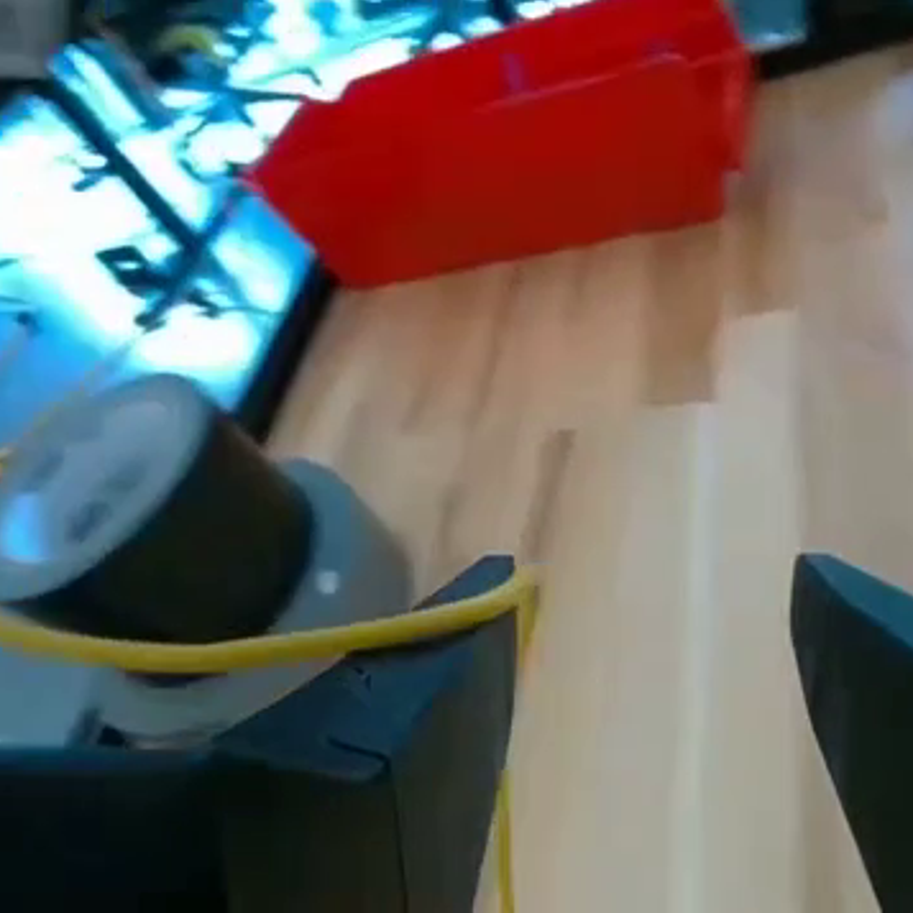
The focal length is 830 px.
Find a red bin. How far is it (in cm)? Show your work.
Location: (546, 141)
Edge pixels: (257, 186), (749, 89)
Size in pixels = √((749 − 257)² + (186 − 89)²) = 501 px
Actual size ≈ 29.9 cm
Distance = focal length × actual size ÷ size in pixels = 830 × 29.9 ÷ 501 = 49.5 cm
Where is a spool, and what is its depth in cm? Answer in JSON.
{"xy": [159, 538], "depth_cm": 28.7}
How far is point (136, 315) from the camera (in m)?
2.802
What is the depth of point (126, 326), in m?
2.769
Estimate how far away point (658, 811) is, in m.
0.279
